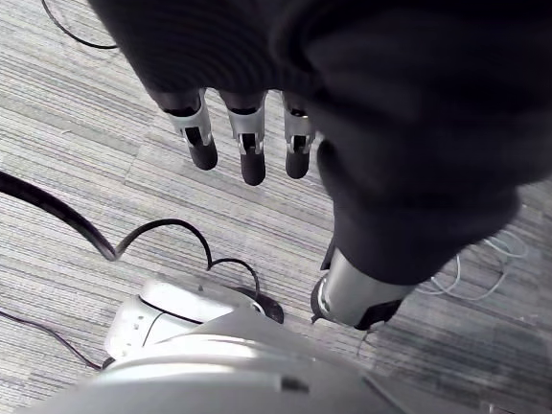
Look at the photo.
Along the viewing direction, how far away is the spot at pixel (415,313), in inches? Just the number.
24.0
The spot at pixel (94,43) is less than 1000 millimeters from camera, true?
yes
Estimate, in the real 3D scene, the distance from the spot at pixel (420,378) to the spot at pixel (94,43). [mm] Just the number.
967
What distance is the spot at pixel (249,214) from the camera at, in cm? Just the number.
59.1
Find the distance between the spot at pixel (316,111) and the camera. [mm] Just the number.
74
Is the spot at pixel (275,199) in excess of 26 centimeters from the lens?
yes
